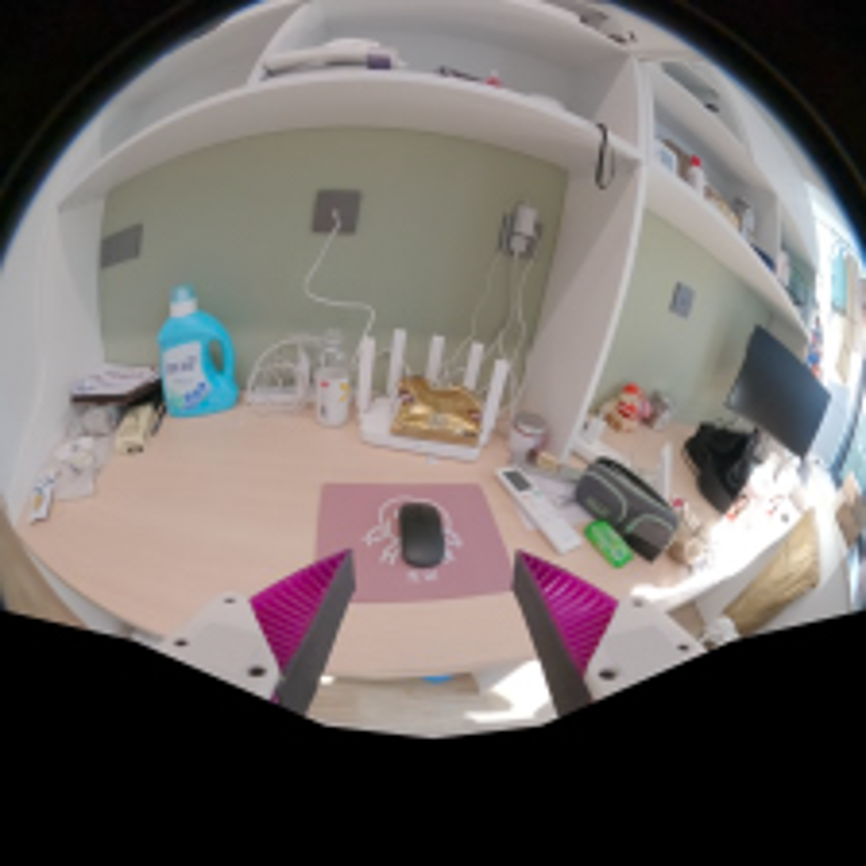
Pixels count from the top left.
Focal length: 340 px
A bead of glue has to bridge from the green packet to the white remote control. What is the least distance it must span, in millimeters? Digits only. 28
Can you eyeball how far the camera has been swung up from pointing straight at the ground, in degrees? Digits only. 57
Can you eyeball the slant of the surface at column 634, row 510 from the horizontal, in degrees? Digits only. 80
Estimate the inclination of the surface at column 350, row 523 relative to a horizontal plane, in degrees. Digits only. 2
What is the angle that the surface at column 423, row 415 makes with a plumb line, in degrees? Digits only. 42
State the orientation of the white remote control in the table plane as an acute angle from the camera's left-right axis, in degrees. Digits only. 65
